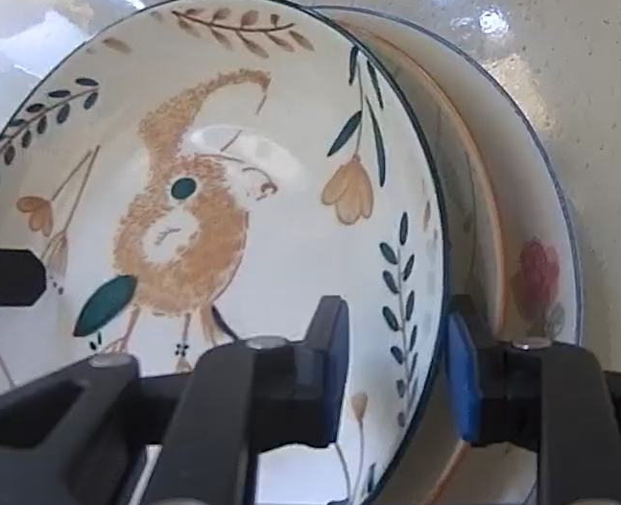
Is it the case that the surface at (x=244, y=361) lies farther from the camera than the surface at (x=618, y=267)? no
What is the distance between the camera and the bird-patterned plate located at (x=206, y=212)? (Unit: centimeters) A rough figure will do. Roughly 21 centimeters.
Depth-wise, the surface at (x=585, y=147) or the surface at (x=515, y=276): which comes first? Should be the surface at (x=515, y=276).
Which one is deeper in the image, the surface at (x=580, y=100) or the surface at (x=356, y=257)? The surface at (x=580, y=100), it's more distant.
